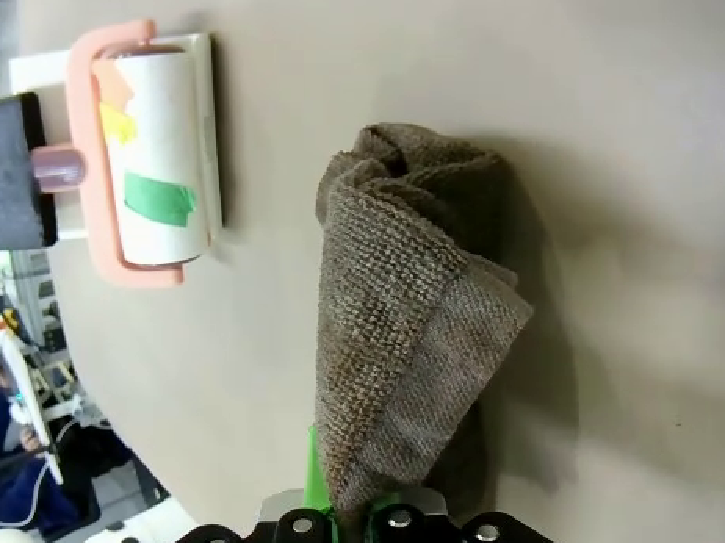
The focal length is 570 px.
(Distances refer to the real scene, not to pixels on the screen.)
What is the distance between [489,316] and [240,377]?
259mm

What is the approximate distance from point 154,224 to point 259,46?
9.8cm

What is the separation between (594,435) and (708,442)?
0.132 ft

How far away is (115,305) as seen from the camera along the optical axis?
50.1 centimetres

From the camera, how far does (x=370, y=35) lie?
7.81 inches

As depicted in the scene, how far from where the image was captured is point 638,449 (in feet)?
0.53

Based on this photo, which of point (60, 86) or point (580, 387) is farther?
point (60, 86)

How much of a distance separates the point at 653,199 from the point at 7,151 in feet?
0.96

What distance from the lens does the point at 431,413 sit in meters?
0.11

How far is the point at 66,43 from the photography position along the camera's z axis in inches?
17.30

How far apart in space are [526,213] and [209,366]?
0.27 metres

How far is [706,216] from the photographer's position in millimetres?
132

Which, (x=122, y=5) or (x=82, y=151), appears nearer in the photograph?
(x=82, y=151)

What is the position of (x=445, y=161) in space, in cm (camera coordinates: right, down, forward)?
(2.3, -3.0, 15.2)

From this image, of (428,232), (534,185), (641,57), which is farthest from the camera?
(534,185)

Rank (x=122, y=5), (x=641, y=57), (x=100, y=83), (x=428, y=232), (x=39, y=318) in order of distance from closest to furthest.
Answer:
1. (x=428, y=232)
2. (x=641, y=57)
3. (x=100, y=83)
4. (x=122, y=5)
5. (x=39, y=318)

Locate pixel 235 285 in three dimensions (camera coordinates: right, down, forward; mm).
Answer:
(-71, 8, 317)

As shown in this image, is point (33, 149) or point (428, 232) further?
point (33, 149)

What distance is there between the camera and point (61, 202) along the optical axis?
0.28m

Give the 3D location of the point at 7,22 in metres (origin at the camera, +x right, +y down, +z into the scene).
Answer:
(-2.971, -2.149, 3.863)

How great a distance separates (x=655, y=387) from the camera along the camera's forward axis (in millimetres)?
153

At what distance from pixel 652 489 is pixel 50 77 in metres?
0.33

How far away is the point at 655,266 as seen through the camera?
0.15 meters
